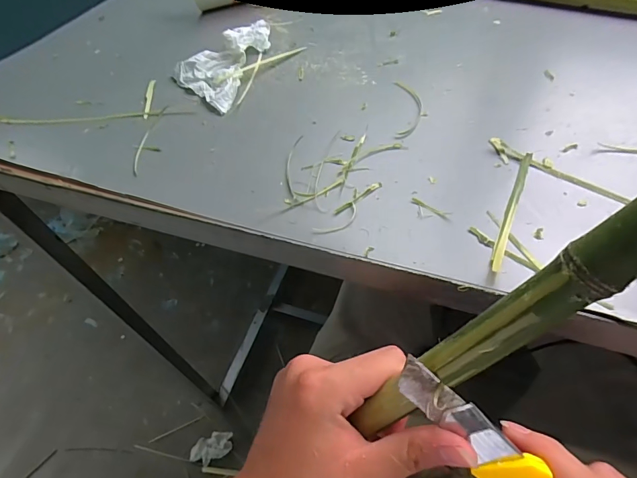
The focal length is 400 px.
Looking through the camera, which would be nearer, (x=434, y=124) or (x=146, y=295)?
(x=434, y=124)

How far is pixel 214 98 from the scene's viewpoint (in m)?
0.351

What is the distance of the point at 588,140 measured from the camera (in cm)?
29.4

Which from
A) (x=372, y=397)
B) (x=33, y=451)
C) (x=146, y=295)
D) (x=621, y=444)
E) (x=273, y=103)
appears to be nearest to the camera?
(x=372, y=397)

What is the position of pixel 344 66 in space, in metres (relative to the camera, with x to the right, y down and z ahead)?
(0.024, -0.162, 0.380)

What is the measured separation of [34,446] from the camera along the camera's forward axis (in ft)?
3.135

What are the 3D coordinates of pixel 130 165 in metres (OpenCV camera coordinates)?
(-0.146, -0.057, 0.314)

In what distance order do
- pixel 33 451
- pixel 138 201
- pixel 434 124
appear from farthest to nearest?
pixel 33 451 → pixel 434 124 → pixel 138 201

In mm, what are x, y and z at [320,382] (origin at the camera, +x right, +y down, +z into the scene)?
(1, 73, 206)

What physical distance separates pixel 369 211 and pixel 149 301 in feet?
3.403

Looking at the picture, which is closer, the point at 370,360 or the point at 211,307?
the point at 370,360

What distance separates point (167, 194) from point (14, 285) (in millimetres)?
1219

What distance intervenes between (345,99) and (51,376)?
1103 mm

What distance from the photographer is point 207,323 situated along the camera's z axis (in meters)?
1.127

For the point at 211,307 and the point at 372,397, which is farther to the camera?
the point at 211,307

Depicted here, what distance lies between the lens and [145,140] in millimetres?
328

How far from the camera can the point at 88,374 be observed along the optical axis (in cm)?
103.4

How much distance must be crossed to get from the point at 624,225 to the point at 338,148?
0.206m

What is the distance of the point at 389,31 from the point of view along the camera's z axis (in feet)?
1.349

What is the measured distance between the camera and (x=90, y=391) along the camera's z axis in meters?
1.017

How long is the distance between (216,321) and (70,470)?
0.468 m

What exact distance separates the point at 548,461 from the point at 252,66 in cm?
37.6

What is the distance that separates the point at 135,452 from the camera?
0.959 m
